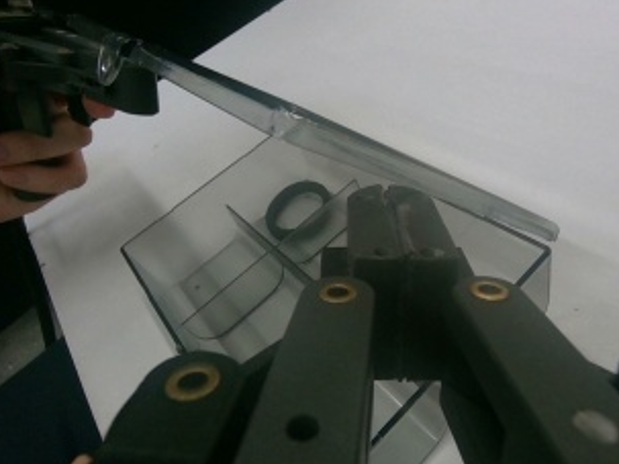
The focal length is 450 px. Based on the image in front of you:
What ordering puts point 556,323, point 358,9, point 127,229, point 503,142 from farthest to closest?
point 358,9, point 127,229, point 503,142, point 556,323

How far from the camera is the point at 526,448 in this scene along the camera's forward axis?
0.157ft

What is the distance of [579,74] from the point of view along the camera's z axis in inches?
10.74

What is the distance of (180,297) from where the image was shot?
0.273 m

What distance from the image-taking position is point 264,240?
0.854 ft

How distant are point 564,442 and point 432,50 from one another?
374 mm

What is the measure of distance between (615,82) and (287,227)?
0.733ft

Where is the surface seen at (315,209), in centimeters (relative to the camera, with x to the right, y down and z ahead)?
(0.4, -1.4, 27.8)

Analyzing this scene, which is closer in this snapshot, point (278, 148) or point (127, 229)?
point (278, 148)

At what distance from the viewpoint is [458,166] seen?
25.9cm

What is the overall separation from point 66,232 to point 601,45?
43.3cm

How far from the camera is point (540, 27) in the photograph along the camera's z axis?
12.84 inches

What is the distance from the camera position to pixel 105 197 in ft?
1.313

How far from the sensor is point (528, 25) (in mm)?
336

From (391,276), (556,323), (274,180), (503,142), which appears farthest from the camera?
(274,180)

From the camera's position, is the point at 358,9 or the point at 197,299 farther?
the point at 358,9

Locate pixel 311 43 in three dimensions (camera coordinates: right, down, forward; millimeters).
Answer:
(3, -196, 462)

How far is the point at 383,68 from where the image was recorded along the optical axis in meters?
0.373

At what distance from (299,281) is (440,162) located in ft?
0.372

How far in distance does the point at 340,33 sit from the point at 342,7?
0.072 m

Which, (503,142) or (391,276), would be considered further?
(503,142)

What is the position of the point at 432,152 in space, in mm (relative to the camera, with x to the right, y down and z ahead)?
(78, -51, 276)

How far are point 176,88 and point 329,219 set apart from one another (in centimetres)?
33.7
